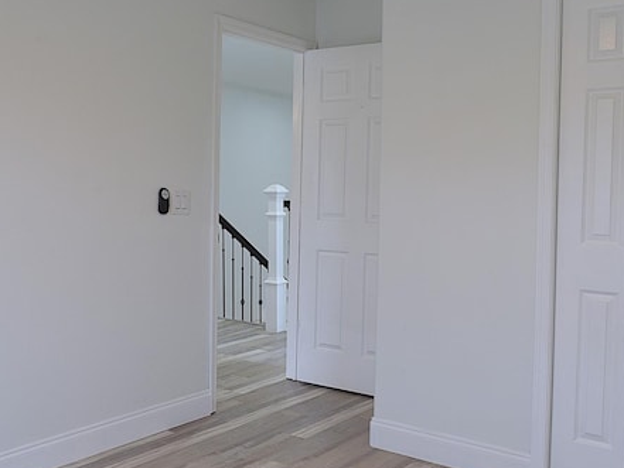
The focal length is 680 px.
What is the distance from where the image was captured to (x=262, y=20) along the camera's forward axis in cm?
396

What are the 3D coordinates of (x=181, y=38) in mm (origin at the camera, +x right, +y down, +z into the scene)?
(-678, -1017, 3478)

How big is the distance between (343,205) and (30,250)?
1.93 m

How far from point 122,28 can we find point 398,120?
1.39 meters

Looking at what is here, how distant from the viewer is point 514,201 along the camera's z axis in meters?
2.92

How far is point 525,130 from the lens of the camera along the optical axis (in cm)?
288

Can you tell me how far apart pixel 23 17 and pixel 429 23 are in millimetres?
1780

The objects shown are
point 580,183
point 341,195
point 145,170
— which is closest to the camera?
point 580,183

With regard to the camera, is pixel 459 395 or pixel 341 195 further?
pixel 341 195

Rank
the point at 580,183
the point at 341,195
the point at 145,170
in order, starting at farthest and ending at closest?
the point at 341,195 > the point at 145,170 > the point at 580,183

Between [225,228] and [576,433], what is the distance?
439 cm

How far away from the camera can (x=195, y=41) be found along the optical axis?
356cm

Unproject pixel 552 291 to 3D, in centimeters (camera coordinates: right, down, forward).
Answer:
(100, 24, 286)

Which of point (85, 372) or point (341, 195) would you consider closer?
point (85, 372)

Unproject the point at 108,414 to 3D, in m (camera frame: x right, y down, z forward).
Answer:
(-0.97, 0.86, 3.22)

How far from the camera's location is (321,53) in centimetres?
421

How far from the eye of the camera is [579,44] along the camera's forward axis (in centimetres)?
278

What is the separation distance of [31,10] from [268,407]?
2.42 meters

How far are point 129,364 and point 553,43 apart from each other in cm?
242

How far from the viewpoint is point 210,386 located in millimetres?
3763

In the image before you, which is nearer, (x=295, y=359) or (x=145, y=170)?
(x=145, y=170)

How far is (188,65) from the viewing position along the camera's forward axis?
11.6 feet

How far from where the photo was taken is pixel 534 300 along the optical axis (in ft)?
9.45
